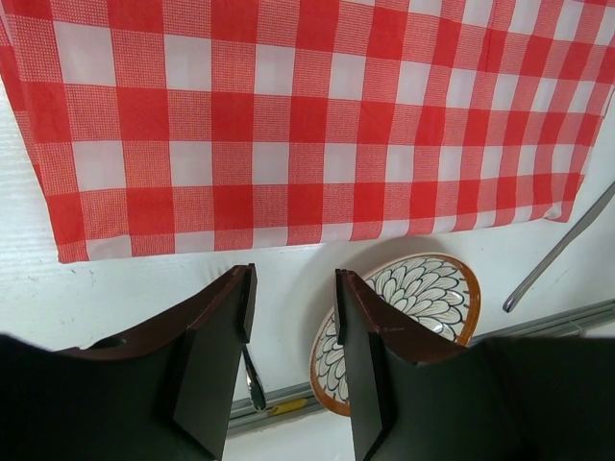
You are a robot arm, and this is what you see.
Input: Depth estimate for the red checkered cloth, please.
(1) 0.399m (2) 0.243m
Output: (2) 0.243m
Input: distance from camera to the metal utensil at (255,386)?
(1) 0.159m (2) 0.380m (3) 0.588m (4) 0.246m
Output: (2) 0.380m
